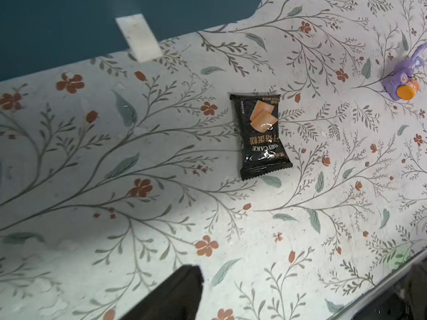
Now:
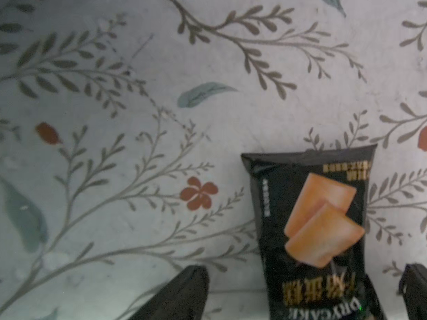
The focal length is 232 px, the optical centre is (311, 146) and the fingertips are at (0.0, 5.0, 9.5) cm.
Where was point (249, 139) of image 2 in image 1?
[230, 90]
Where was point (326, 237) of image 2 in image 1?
[265, 121]
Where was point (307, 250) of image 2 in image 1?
[258, 125]
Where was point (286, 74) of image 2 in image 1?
[245, 68]
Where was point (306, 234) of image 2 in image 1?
[258, 119]
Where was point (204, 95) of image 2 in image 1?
[212, 70]
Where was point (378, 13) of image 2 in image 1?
[278, 52]
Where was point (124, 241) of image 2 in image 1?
[174, 125]
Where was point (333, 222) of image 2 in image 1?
[267, 116]
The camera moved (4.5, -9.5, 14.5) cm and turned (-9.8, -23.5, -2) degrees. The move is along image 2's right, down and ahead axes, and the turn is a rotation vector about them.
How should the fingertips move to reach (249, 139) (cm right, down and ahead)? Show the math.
Match in image 1: (230, 90)
Lens distortion: small, but non-square pixels can throw off triangulation
Estimated depth ≈ 9.5 cm
Right of the camera = (x − centre x) × depth ÷ focal length = (249 − 311) × 9.5 ÷ 232 = -2.5 cm
Down from the camera = (y − centre y) × depth ÷ focal length = (139 − 146) × 9.5 ÷ 232 = -0.3 cm
From the fingertips = (right, down, depth) − fingertips = (-2.5, -0.3, 9.5) − (0.0, 5.0, 9.5) = (-2.5, -5.3, 0.0) cm
Would closing now pinch that exact spot? no
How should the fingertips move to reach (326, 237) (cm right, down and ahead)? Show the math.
Match in image 1: (265, 121)
Lens distortion: small
With the camera's turn undone = (265, 121) rotated by (9.8, 23.5, 2) degrees = (364, 79)
Disparity in y = 79 − 237 = -158 px
Pixels from centre = 79 − 146 = -67 px
Depth = (focal length × move down − pixels from centre × move ahead) ÷ disparity = (232 × (-9.5) − (-67) × 14.5) ÷ (-158) = (-2204 − (-971.5)) ÷ (-158) = -1232.5 ÷ (-158) = 7.8 cm
Right of the camera ≈ 0.5 cm
Down from the camera ≈ 2.9 cm
From the fingertips = (right, down, depth) − fingertips = (0.5, 2.9, 7.8) − (0.0, 5.0, 9.5) = (0.5, -2.1, -1.7) cm
Would closing now pinch that exact spot? no
